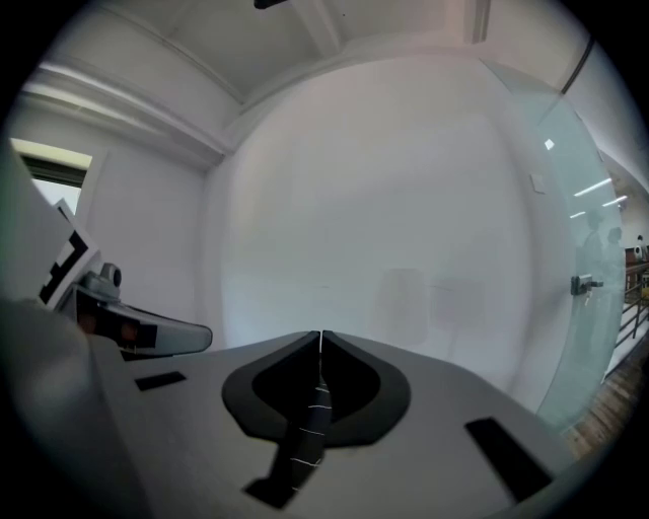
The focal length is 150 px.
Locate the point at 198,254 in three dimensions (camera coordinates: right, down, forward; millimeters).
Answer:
(-1073, -28, 1076)

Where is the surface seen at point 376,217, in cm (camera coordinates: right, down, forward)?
(19.6, -15.6, 55.9)

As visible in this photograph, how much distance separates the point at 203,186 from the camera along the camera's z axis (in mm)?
1132

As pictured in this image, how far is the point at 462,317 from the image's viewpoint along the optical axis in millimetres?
421

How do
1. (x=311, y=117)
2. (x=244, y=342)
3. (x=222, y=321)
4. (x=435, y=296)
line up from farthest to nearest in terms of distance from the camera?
(x=222, y=321) > (x=244, y=342) > (x=311, y=117) > (x=435, y=296)

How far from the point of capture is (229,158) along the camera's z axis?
3.208ft

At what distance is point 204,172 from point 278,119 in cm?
92.1

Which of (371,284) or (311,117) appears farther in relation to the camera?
(311,117)

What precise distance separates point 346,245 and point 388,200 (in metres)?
0.243

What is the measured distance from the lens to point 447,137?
440mm

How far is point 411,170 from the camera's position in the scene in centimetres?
50.8

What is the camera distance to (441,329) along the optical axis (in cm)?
44.9

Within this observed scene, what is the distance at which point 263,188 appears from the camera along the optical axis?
0.794 m

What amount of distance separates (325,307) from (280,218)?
18.71 inches

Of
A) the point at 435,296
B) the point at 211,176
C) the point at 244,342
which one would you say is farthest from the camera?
the point at 211,176

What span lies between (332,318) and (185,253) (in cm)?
133.0

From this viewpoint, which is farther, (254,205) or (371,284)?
(254,205)

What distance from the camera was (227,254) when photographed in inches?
35.20

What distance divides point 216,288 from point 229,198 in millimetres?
640

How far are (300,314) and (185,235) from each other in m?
1.235

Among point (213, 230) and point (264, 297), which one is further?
point (213, 230)

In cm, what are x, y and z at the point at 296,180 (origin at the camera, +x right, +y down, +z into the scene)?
(-14.3, -38.3, 70.5)

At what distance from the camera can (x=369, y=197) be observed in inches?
22.43
